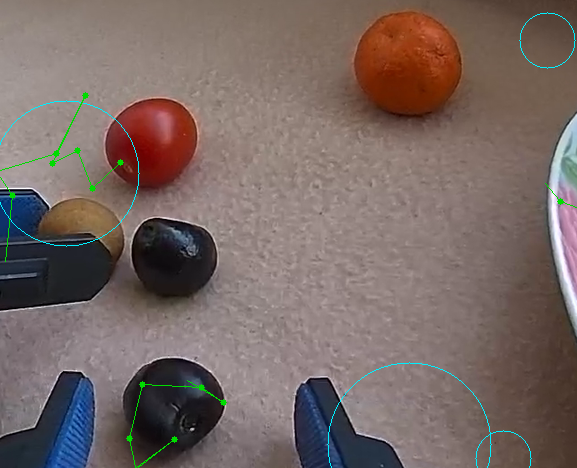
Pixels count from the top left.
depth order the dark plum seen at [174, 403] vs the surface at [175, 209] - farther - the surface at [175, 209]
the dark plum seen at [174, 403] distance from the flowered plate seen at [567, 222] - 4.2 inches
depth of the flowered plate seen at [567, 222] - 5.2 inches
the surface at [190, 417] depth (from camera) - 4.7 inches
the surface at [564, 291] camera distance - 4.6 inches
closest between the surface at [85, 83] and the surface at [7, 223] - the surface at [7, 223]
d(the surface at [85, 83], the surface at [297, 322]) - 6.1 inches
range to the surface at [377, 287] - 6.2 inches
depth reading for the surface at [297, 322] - 6.0 inches
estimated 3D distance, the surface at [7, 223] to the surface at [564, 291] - 6.4 inches
